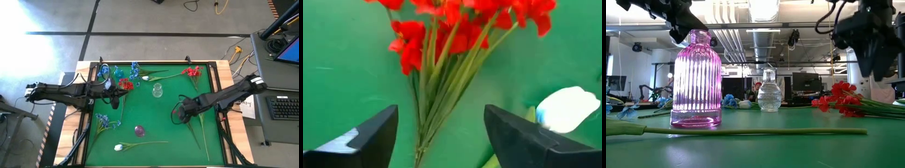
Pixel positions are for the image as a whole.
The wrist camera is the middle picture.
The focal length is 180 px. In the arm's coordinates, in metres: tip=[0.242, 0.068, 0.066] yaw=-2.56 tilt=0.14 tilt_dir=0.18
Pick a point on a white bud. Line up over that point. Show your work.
White bud: pixel (566, 109)
Going straight down, the gripper lands at: (448, 84)
Error right in the image ≈ 0.103 m
Error up in the image ≈ -0.016 m
Image right, in the arm's axes = (cos(yaw), sin(yaw)) = (cos(-2.56), sin(-2.56)) = (-0.836, -0.549)
Image up, in the arm's axes = (-sin(yaw), cos(yaw)) = (0.549, -0.836)
Move = error right × image right + error up × image up = 0.103 × (-0.836, -0.549) + (-0.016) × (0.549, -0.836) = (-0.095, -0.043) m
New position = tip + move = (0.242, 0.068) + (-0.095, -0.043) = (0.147, 0.025) m
Length of the move = √((-0.095)² + (-0.043)²) = 0.104 m
Lined up to begin with (within 0.02 m)? 0.104 ≥ 0.02, so no
